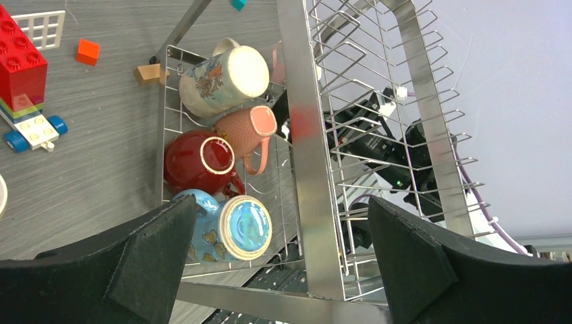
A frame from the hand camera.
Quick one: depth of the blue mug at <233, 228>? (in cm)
36.0 cm
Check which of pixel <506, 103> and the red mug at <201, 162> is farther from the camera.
Pixel <506, 103>
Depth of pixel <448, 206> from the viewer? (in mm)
367 mm
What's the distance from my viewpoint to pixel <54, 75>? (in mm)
419 mm
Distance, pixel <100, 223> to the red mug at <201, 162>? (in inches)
6.8 in
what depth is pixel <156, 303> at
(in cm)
10.4 cm
